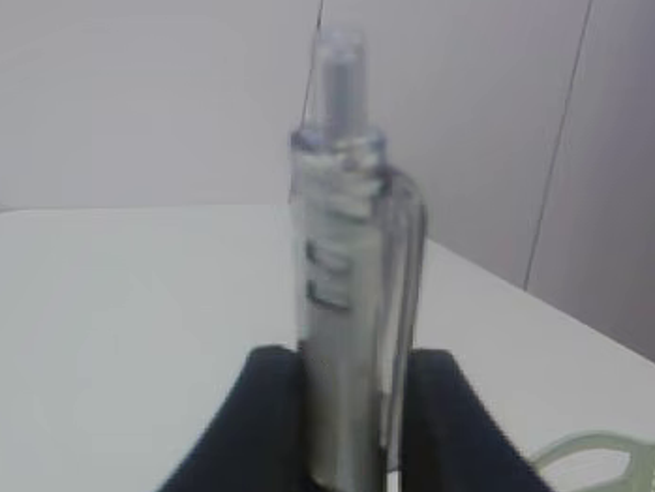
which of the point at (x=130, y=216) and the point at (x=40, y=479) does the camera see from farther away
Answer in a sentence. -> Of the two, the point at (x=130, y=216) and the point at (x=40, y=479), the farther is the point at (x=130, y=216).
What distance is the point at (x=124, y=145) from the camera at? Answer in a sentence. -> The estimated depth of the point at (x=124, y=145) from the camera is 888 millimeters.
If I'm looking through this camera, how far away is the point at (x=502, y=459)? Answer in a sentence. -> From where the picture was taken, the point at (x=502, y=459) is about 92 millimeters away.
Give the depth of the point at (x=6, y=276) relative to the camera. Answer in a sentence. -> The scene depth at the point at (x=6, y=276) is 708 millimeters.
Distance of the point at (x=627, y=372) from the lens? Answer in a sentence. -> The z-distance from the camera to the point at (x=627, y=372) is 723 millimeters.
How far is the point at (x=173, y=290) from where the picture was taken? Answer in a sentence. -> The distance between the lens and the point at (x=173, y=290) is 734 millimeters.
